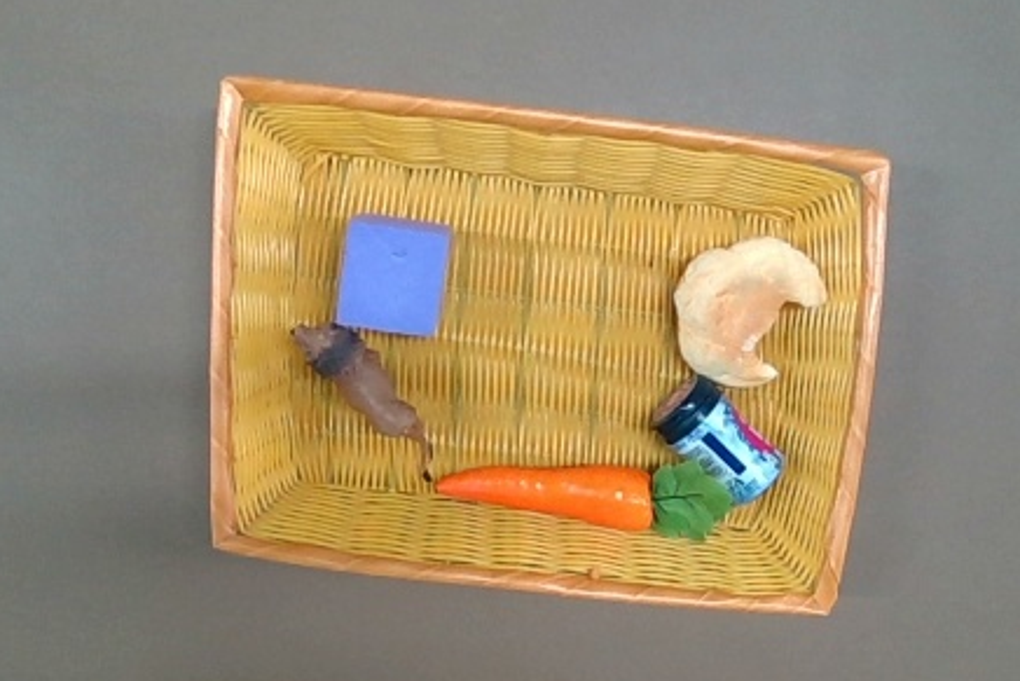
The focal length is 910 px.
Ignore everything else; how wide is the yellow tray located at (576, 214)? about 278 millimetres
I'd like the distance from the camera to the carrot located at (602, 494). about 582 millimetres
What's the end-to-end length of the yellow tray located at (576, 214)? about 390 millimetres
Can you estimate how wide the cube located at (394, 265) actually is? about 59 millimetres
